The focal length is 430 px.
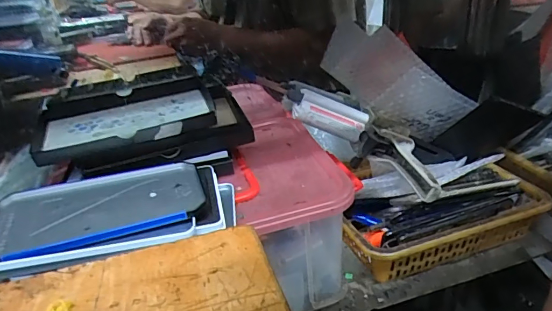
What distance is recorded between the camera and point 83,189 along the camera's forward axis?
1.300ft

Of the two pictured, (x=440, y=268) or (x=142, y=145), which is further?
(x=440, y=268)

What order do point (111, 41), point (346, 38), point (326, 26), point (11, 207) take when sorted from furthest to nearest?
point (111, 41) → point (326, 26) → point (346, 38) → point (11, 207)

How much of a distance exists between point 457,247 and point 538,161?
0.694ft

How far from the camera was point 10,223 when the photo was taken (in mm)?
363

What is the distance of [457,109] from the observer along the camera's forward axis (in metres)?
0.549

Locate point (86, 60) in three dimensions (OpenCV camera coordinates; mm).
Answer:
(-344, -173, 778)

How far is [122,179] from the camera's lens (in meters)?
0.404

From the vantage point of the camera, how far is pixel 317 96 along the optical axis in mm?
552

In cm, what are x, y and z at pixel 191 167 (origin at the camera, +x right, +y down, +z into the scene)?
(-8.5, 1.2, 42.7)

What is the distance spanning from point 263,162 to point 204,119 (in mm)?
90

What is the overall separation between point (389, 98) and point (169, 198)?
32.0cm

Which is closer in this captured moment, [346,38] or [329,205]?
[329,205]

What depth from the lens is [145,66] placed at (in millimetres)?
780

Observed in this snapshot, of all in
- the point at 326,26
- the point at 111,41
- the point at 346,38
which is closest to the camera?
the point at 346,38

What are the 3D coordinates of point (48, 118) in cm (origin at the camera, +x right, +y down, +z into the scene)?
(-24.7, -4.1, 46.6)

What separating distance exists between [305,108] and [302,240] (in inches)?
7.05

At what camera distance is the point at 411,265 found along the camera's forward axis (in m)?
0.505

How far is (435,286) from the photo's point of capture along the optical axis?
19.91 inches

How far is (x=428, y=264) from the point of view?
515 mm

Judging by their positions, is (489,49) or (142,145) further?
(489,49)

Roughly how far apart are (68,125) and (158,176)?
5.25 inches

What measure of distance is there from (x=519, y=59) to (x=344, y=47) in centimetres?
25.4
